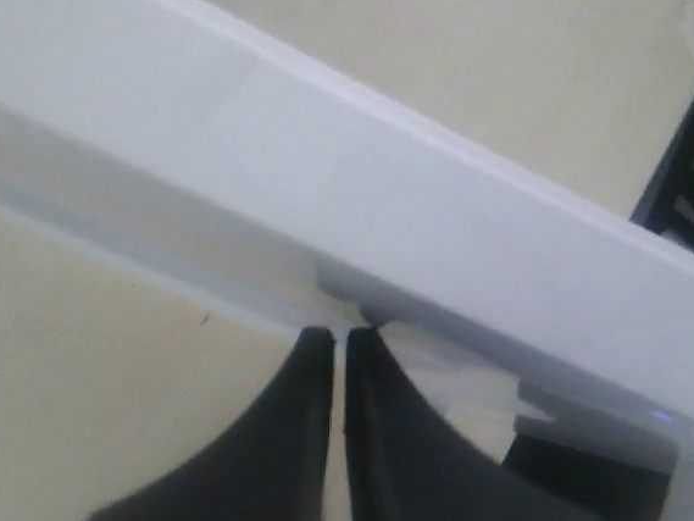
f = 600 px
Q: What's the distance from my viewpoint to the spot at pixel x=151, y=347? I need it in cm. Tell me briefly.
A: The distance from the camera to the spot at pixel x=151, y=347 is 32.9 cm.
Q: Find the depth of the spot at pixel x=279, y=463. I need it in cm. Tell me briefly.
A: Relative to the camera, the spot at pixel x=279, y=463 sits at a depth of 7.3 cm.
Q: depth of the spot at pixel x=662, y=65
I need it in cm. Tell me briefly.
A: The distance between the lens and the spot at pixel x=662, y=65 is 44.6 cm.
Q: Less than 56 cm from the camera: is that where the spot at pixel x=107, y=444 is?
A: Yes.
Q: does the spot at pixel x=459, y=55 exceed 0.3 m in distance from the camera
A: Yes.
